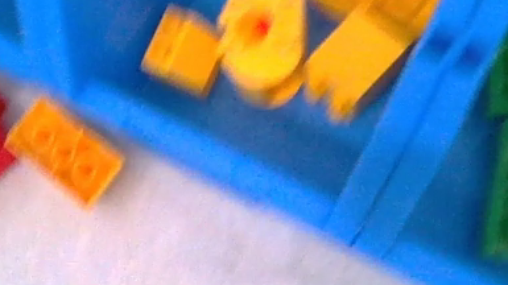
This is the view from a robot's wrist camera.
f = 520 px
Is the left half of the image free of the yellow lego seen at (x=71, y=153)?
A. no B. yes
A. no
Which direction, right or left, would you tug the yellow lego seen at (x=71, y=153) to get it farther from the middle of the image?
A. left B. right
A. left
